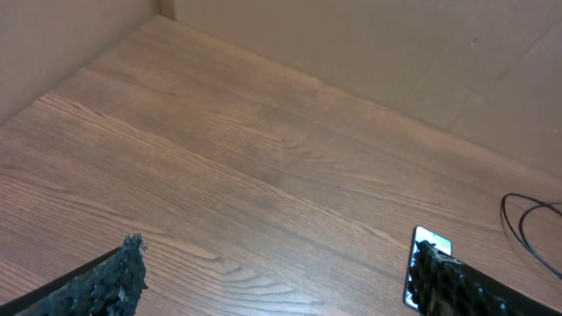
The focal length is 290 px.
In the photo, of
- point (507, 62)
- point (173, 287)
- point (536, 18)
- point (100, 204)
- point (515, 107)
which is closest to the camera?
point (173, 287)

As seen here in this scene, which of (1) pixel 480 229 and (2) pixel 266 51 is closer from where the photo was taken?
(1) pixel 480 229

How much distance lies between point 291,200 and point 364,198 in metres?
0.16

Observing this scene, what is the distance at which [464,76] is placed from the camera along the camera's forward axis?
65.8 centimetres

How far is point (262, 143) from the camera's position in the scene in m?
0.61

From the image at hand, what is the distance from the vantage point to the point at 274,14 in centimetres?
70.1

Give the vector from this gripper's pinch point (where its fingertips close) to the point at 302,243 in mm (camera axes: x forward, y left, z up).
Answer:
(405, -37, -115)

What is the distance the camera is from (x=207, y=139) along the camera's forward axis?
23.17 inches

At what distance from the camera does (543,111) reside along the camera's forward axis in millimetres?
654

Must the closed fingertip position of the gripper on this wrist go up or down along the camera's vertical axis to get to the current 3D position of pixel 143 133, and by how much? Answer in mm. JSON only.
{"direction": "up", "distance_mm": 83}

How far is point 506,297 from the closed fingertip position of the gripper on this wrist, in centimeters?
6.0

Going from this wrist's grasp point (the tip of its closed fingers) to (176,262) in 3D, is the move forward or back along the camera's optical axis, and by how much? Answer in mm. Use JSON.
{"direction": "forward", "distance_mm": 346}

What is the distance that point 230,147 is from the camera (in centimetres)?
58.7

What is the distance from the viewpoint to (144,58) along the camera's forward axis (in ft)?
2.26

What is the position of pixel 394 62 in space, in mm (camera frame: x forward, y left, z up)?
(689, -274, 233)

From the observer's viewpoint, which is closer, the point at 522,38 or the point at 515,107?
the point at 522,38

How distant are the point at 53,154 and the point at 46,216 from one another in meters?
0.12

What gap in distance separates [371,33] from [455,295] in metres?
0.69

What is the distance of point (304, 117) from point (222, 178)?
258mm

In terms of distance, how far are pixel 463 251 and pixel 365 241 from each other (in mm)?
207

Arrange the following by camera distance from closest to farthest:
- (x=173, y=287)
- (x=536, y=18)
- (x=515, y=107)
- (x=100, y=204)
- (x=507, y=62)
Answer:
(x=173, y=287), (x=100, y=204), (x=536, y=18), (x=507, y=62), (x=515, y=107)

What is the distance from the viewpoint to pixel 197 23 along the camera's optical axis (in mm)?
790

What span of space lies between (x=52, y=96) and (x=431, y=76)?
2.742ft

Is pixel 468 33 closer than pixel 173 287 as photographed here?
No

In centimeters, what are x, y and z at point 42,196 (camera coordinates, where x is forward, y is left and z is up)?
(45.7, 38.7, -6.1)

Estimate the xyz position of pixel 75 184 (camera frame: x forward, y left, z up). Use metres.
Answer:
(0.478, 0.348, -0.044)

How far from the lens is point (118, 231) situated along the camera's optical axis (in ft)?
1.48
